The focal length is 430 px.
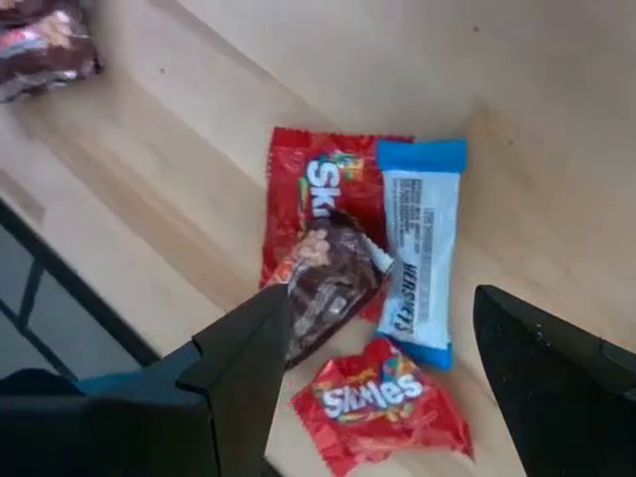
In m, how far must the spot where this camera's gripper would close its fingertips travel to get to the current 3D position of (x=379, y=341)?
0.084

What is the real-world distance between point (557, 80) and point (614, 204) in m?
0.048

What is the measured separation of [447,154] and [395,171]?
0.81 inches

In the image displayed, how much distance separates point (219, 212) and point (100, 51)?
0.107 meters

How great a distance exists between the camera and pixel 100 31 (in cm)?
23.0

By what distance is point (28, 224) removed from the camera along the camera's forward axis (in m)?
0.307

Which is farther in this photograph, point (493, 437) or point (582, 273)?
point (493, 437)

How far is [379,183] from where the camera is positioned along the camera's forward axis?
0.575 ft

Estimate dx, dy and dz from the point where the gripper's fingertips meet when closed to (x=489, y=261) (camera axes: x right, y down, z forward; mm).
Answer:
(50, -8, 59)

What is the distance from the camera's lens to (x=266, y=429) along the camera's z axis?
3.45 inches

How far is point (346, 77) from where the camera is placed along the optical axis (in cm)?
17.5

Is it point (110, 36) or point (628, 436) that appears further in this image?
point (110, 36)

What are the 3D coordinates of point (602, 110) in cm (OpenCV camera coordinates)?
(9.6, -4.3, 13.6)

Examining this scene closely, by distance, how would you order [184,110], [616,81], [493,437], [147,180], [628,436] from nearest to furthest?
[628,436]
[616,81]
[493,437]
[184,110]
[147,180]

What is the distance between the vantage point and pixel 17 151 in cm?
29.0

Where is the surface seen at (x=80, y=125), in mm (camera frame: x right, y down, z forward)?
(-136, -65, 256)

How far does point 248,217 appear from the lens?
0.713 ft

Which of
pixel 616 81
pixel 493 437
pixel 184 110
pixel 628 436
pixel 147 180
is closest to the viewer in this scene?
pixel 628 436

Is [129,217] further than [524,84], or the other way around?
[129,217]

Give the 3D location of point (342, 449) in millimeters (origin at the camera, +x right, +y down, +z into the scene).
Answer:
(13, 106, 215)

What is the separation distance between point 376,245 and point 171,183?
0.395 feet

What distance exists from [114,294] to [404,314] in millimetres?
198

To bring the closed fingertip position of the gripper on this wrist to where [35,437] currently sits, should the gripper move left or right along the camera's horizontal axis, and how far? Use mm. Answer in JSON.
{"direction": "left", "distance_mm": 42}

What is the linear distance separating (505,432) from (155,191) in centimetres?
21.2

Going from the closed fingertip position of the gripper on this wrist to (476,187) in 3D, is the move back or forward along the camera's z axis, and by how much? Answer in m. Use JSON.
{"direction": "forward", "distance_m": 0.054}

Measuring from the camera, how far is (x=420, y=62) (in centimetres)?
16.0

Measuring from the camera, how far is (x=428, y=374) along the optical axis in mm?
191
